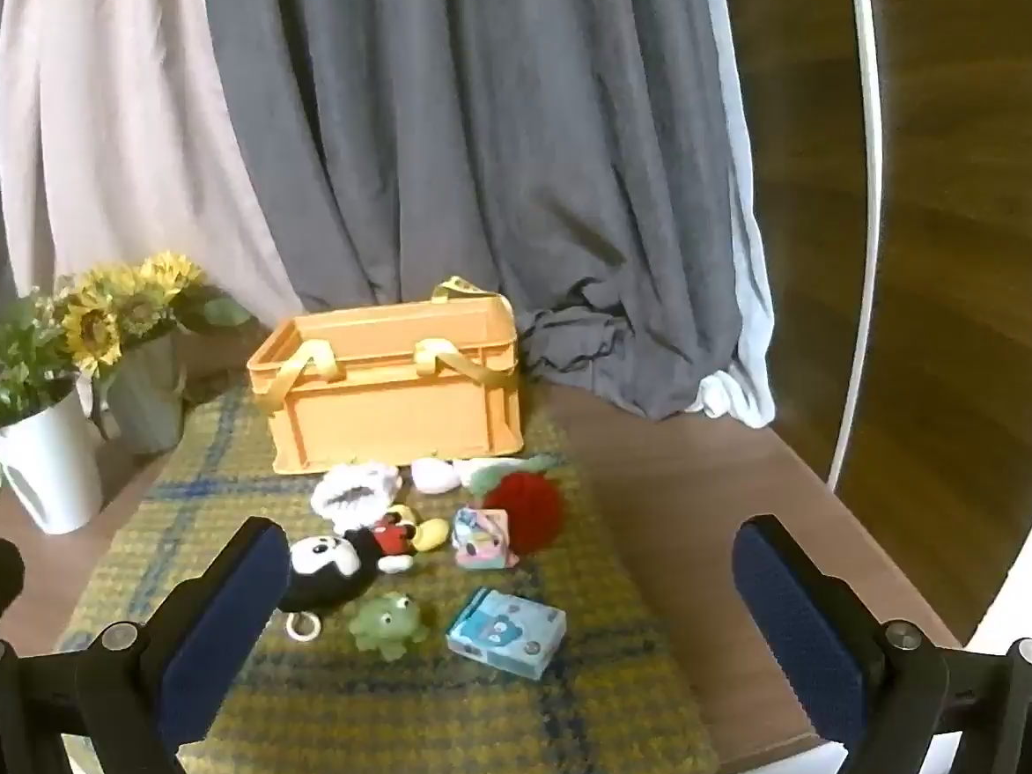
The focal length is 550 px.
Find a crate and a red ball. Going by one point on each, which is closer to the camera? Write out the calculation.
Crate: pixel (401, 384), depth ≈ 56.6 cm
Red ball: pixel (533, 503), depth ≈ 45.5 cm
Compare the depths: 45.5 < 56.6
Closer: red ball
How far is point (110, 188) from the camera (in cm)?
63.5
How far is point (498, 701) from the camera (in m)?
0.312
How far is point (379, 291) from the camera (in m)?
0.782
